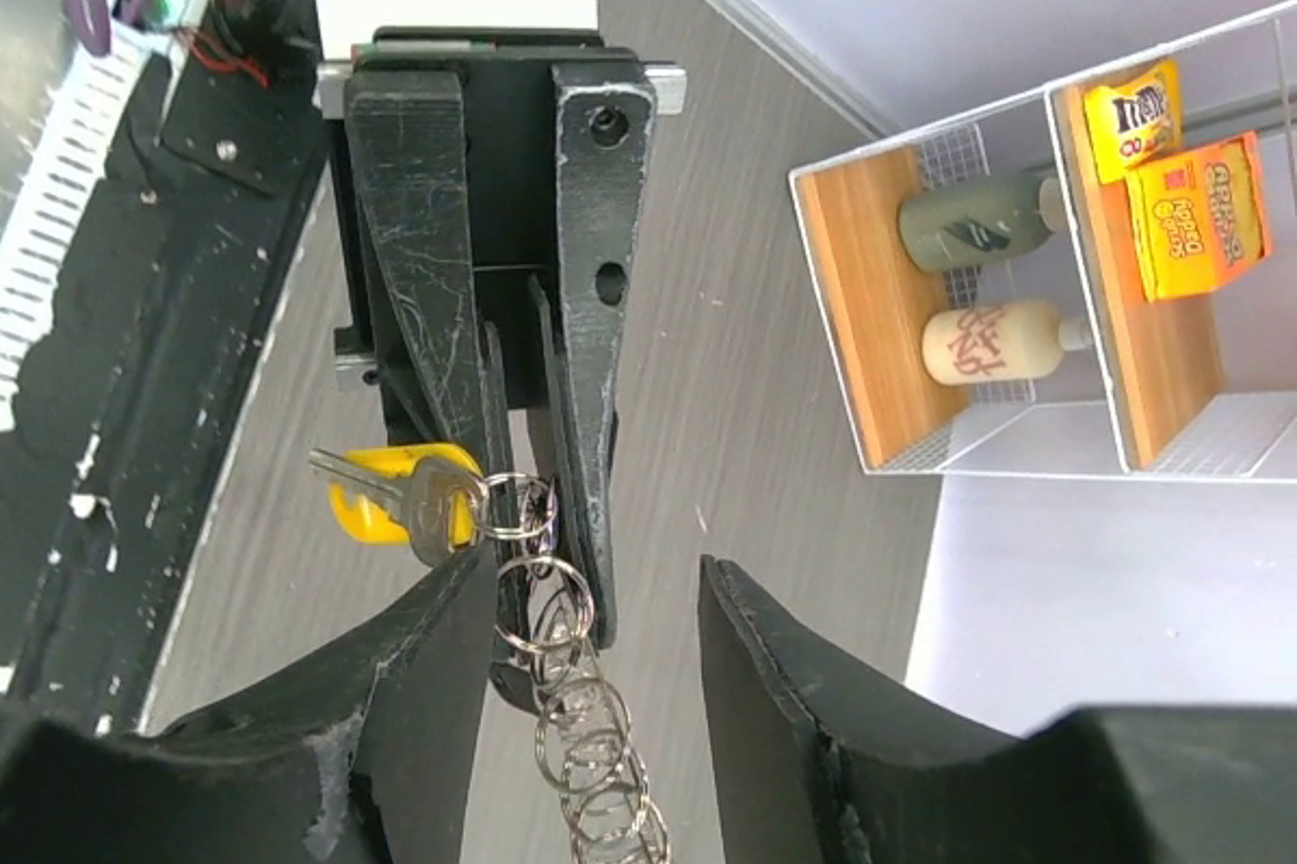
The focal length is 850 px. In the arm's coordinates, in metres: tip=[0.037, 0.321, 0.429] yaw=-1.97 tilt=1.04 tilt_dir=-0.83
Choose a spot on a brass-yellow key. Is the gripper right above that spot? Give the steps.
Brass-yellow key: pixel (369, 512)
Where the gripper would land: (179, 502)
Offset right in the picture ≈ -0.016 m (measured parallel to the ground, though from here the point appears right of the landing spot)
Offset up in the picture ≈ 0.006 m
Picture right, in the arm's axes = (cos(yaw), sin(yaw)) = (cos(-1.97), sin(-1.97)) = (-0.389, -0.921)
Picture up, in the arm's axes = (-sin(yaw), cos(yaw)) = (0.921, -0.389)
Move = offset right × picture right + offset up × picture up = -0.016 × (-0.389, -0.921) + 0.006 × (0.921, -0.389) = (0.012, 0.012) m
New position = tip + move = (0.037, 0.321) + (0.012, 0.012) = (0.049, 0.333) m
Length of the move = √(0.012² + 0.012²) = 0.017 m
Lined up (within 0.02 m)? 0.017 < 0.02, so yes
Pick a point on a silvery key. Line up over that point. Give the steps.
Silvery key: pixel (438, 509)
Where the gripper would land: (179, 502)
Offset right in the picture ≈ -0.008 m (measured parallel to the ground, though from here the point appears right of the landing spot)
Offset up in the picture ≈ 0.007 m
Picture right, in the arm's axes = (cos(yaw), sin(yaw)) = (cos(-1.97), sin(-1.97)) = (-0.389, -0.921)
Picture up, in the arm's axes = (-sin(yaw), cos(yaw)) = (0.921, -0.389)
Move = offset right × picture right + offset up × picture up = -0.008 × (-0.389, -0.921) + 0.007 × (0.921, -0.389) = (0.010, 0.005) m
New position = tip + move = (0.037, 0.321) + (0.010, 0.005) = (0.047, 0.326) m
Length of the move = √(0.010² + 0.005²) = 0.011 m
Lined up before the move (within 0.02 m)? 0.011 < 0.02, so yes
